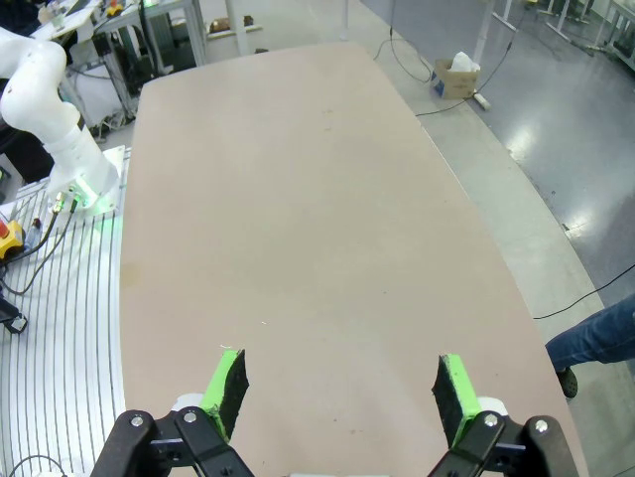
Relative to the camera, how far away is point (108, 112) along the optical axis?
2.146m

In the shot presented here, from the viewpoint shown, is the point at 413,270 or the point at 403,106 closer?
the point at 413,270

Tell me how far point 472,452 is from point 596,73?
4.465 metres

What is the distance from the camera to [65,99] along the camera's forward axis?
1.879m

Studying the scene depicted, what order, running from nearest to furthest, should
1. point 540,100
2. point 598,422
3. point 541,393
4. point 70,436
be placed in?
point 541,393, point 70,436, point 598,422, point 540,100

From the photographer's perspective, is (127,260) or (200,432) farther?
(127,260)

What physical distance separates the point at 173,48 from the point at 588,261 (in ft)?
11.068

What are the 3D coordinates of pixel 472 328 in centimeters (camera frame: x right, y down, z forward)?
(21.8, 10.9, 46.2)

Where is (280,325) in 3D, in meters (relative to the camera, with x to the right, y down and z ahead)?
(-0.051, 0.102, 0.477)

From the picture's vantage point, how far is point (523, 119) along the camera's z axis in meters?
2.136

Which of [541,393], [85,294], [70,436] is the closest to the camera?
[541,393]

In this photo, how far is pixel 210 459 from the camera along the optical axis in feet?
0.245

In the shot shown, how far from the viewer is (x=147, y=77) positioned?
7.511 ft

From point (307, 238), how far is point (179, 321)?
0.751ft

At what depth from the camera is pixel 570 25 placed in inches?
134.67

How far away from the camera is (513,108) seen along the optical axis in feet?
7.216

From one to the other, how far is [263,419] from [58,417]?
1.572ft

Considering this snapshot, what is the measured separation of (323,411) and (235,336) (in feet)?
0.513

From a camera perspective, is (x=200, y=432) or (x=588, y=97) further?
(x=588, y=97)

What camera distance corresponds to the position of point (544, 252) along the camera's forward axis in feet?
5.186

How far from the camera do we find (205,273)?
0.523m

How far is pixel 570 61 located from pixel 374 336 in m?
4.102

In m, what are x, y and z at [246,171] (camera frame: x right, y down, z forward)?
(-0.129, -0.143, 0.629)
